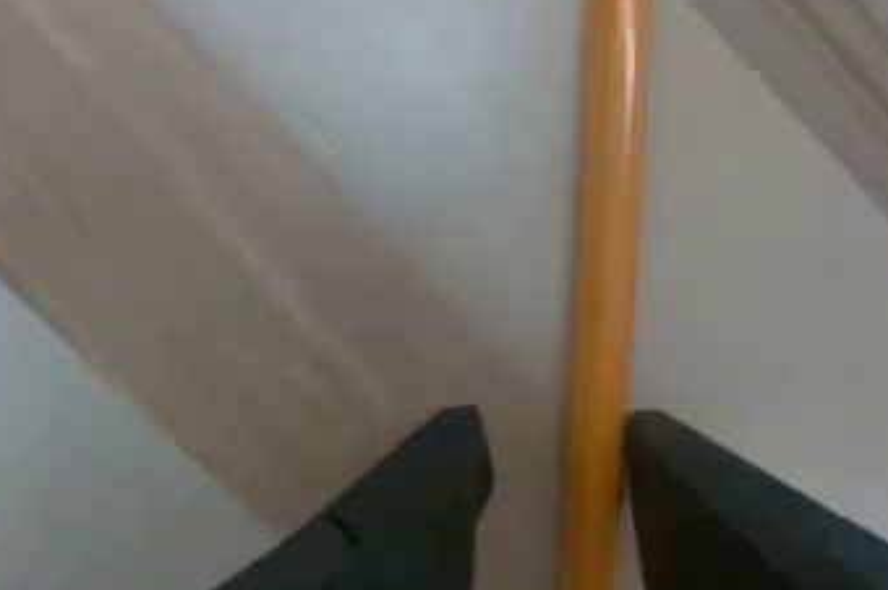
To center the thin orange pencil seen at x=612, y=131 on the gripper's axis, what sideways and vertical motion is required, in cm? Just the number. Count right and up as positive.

(+1, +4)

